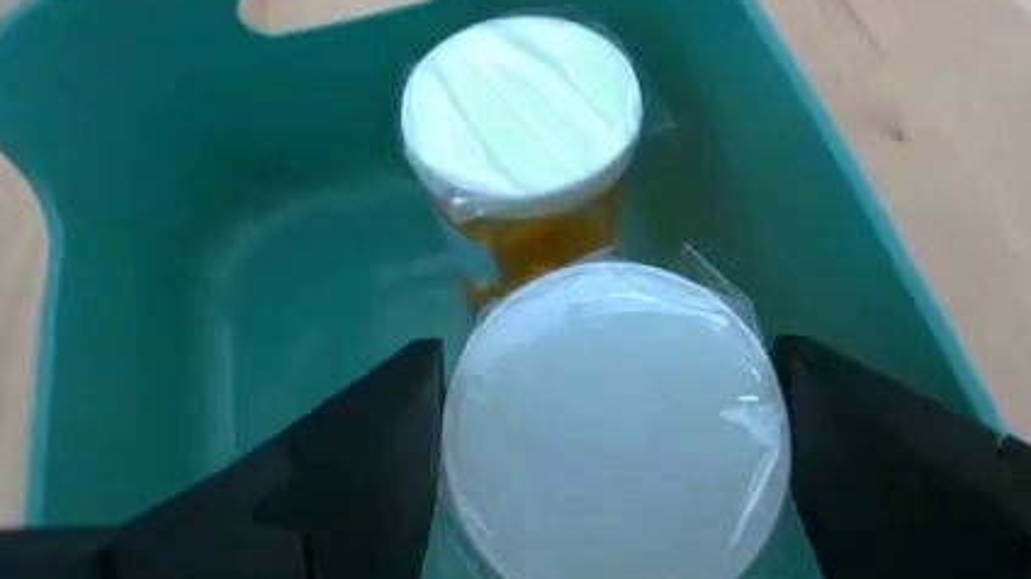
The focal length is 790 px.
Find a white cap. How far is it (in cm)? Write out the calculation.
Position in the image: (613, 407)
Endpoints: (443, 442), (786, 442)
Apparent span = 786 - 443 = 343 px
Real span ≈ 4.2 cm
Distance = focal length × real span / apparent span = 790 × 4.2 / 343 = 9.7 cm
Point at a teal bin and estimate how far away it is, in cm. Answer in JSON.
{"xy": [198, 135], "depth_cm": 18.4}
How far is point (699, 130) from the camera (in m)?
0.160
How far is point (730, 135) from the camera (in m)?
0.148
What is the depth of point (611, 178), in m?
0.139
